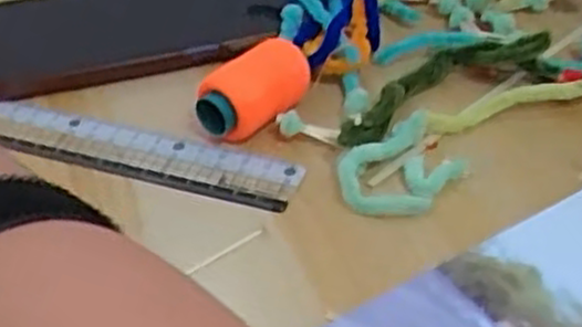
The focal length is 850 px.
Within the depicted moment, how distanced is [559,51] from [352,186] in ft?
0.512

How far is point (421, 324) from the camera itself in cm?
27.8

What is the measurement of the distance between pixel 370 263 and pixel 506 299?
0.172 ft

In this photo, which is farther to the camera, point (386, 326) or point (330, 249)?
point (330, 249)

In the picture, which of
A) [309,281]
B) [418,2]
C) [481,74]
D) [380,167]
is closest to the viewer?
[309,281]

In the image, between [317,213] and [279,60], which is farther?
[279,60]

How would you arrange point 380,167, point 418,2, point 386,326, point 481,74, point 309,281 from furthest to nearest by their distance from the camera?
point 418,2
point 481,74
point 380,167
point 309,281
point 386,326

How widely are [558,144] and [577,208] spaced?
1.79 inches

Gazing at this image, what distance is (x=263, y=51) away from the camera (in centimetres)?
37.3

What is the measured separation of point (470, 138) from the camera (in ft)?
1.196

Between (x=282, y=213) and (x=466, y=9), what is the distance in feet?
0.537

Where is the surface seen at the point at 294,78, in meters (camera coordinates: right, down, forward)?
(0.002, -0.036, 0.365)

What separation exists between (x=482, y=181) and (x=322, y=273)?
0.081 meters

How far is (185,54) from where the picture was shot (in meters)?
0.401

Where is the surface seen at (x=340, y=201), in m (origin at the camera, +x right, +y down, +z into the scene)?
(0.019, 0.015, 0.333)

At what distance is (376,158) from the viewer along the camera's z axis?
34.3 centimetres

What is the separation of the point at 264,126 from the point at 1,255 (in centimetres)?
18.4

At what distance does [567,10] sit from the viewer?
44.7 cm

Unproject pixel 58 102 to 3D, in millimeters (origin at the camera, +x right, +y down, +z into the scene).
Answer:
(-107, -28, 392)

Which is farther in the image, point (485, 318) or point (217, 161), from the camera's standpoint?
point (217, 161)

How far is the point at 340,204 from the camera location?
33.2 centimetres

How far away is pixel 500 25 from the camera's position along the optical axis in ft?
1.378

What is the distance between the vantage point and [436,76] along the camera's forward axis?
39.5 cm
